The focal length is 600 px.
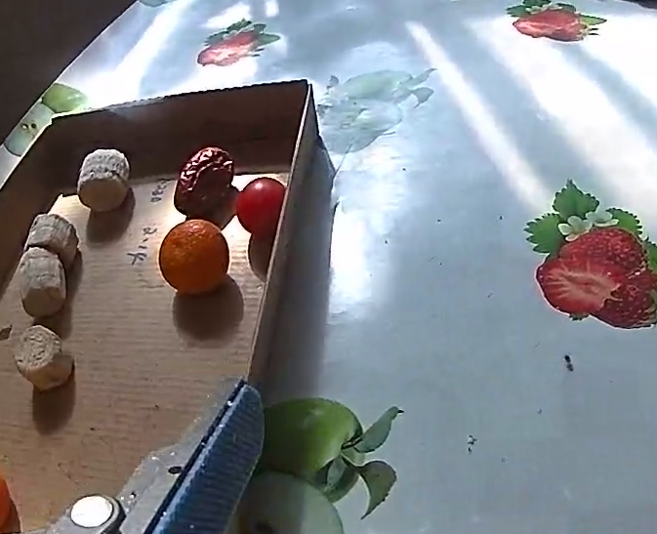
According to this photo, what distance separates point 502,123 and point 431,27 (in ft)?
0.485

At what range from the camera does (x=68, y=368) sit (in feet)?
0.918

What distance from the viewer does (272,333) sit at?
27.2 centimetres

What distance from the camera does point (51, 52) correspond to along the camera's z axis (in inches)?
63.73

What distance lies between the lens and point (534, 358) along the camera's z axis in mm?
238

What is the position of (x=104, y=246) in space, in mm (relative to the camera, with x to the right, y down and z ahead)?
(-135, -10, 342)

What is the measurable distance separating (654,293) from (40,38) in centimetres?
183.2

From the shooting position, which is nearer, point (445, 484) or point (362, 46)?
point (445, 484)

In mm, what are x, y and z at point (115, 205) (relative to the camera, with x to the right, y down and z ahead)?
(-134, -35, 357)

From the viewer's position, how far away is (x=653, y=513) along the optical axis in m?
0.180

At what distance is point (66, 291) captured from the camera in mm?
323

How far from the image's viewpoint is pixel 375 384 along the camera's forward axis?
0.815 feet

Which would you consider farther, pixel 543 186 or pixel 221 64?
pixel 221 64

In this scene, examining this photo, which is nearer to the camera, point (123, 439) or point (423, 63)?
point (123, 439)

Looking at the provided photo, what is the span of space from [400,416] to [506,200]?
132mm

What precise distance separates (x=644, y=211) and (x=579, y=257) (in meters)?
0.050

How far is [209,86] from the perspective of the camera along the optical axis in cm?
45.5
